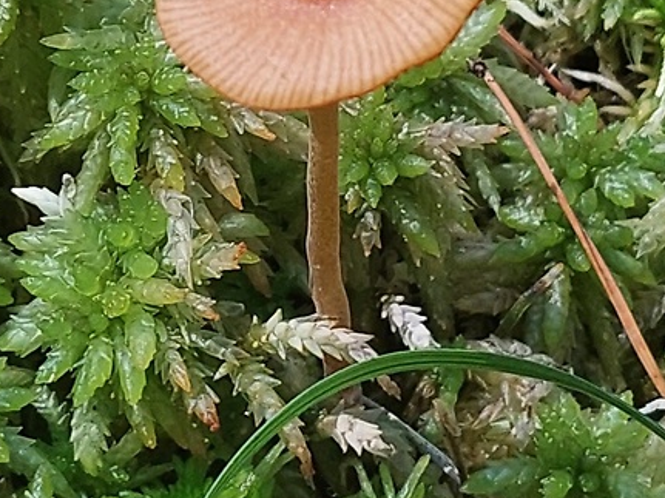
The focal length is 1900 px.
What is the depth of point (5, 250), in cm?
15.4
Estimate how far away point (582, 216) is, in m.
0.162
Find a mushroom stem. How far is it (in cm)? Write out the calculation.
Position in the image: (326, 216)
Endpoints: (321, 108), (334, 321)
Size in the image = √((334 − 321)² + (321 − 108)²) = 213 px
Actual size ≈ 1.6 cm
Depth = focal length × actual size ÷ size in the image = 1900 × 1.6 ÷ 213 = 14.3 cm
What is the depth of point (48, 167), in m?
0.160
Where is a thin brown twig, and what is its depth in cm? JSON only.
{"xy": [588, 249], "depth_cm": 15.9}
